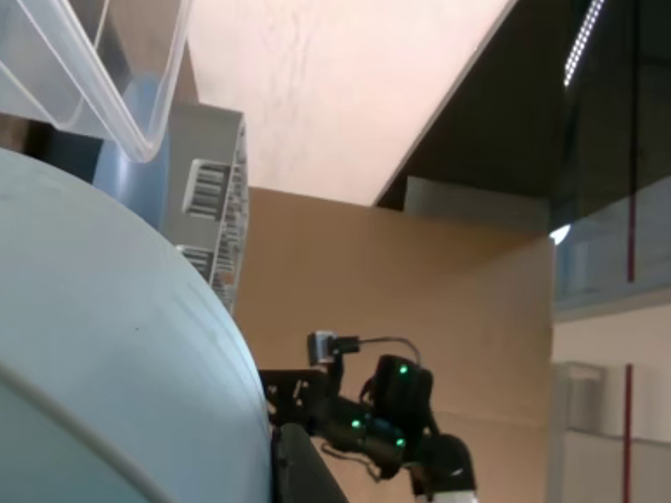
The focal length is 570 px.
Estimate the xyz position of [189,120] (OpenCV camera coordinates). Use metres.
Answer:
(-0.158, -0.141, 0.593)

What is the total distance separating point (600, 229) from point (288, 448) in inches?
101.52

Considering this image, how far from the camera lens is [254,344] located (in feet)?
3.794

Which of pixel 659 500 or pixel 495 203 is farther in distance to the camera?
pixel 659 500

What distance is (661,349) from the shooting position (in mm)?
2187

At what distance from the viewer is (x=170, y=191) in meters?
0.574

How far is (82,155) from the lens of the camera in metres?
0.308

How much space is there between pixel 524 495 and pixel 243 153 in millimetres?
916

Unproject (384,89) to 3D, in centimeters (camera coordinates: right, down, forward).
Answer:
(6.5, -22.6, 80.0)

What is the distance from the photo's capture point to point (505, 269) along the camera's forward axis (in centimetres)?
126.8

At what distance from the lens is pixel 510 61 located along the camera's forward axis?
954 mm

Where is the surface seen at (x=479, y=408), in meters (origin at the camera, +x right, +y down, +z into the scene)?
(0.288, 0.320, 1.194)

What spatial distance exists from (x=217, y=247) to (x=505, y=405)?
84.0cm

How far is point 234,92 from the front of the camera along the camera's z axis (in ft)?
2.776

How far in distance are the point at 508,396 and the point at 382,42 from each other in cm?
80.7

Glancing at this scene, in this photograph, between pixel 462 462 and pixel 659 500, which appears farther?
pixel 659 500

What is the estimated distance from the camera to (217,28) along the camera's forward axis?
69.2cm

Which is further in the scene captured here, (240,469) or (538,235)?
(538,235)

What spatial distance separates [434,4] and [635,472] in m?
2.206

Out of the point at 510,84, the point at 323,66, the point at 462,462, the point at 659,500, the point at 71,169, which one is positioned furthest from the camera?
the point at 659,500

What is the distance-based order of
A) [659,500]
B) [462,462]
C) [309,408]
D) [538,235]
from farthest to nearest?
[659,500], [538,235], [462,462], [309,408]

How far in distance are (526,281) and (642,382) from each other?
4.434 feet

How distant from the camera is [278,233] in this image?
3.988 feet
